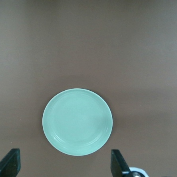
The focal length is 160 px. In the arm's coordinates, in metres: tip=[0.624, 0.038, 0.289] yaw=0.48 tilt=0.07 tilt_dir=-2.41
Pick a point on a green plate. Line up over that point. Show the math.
Green plate: at (77, 121)
Spot straight below the gripper: (79, 103)
Offset right in the picture ~ -0.007 m
Offset up in the picture ~ -0.052 m
Picture right, in the arm's axes = (cos(yaw), sin(yaw)) = (cos(0.48), sin(0.48)) = (0.887, 0.462)
Picture up, in the arm's axes = (-sin(yaw), cos(yaw)) = (-0.462, 0.887)
Move = offset right * picture right + offset up * picture up = -0.007 * (0.887, 0.462) + (-0.052) * (-0.462, 0.887) = (0.018, -0.049) m
Target = tip + move = (0.624, 0.038) + (0.018, -0.049) = (0.642, -0.011) m
Length of the move = sqrt(0.018**2 + (-0.049)**2) = 0.052 m
Lined up already (within 0.02 m)? 0.052 >= 0.02, so no
